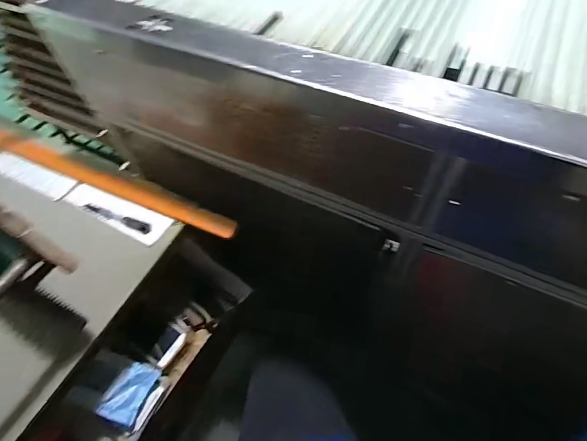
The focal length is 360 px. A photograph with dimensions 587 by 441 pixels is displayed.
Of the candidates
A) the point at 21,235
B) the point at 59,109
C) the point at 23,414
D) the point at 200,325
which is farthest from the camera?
the point at 59,109

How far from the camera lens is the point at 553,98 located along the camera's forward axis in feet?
1.200

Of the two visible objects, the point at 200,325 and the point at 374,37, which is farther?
the point at 200,325

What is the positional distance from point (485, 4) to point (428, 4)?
0.073 metres

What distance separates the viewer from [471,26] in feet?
1.397

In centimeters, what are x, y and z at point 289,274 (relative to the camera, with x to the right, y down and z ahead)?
(-1.0, 12.9, 85.0)

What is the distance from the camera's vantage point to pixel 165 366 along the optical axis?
0.693 m

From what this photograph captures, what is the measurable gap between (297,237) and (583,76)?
587mm

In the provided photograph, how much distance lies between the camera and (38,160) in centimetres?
69.2

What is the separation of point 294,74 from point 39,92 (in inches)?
37.52

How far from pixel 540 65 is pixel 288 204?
53.4 centimetres

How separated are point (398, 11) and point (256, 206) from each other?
484mm

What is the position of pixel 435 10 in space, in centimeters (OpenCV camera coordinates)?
(17.9, -26.3, 44.1)

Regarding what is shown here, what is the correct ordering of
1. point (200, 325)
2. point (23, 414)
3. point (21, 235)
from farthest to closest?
point (200, 325), point (23, 414), point (21, 235)

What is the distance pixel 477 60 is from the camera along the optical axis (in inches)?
15.92

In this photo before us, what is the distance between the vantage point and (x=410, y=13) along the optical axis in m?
0.438

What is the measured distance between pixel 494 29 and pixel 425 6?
0.088 meters

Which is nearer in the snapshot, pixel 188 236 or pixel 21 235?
pixel 21 235

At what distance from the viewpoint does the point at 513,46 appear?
0.407 m

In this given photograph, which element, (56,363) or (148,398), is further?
(148,398)

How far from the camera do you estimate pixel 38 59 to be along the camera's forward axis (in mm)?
947

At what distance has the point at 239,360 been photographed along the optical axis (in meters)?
1.046

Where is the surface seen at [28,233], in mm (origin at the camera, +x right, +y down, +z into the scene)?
(-259, 13, 350)
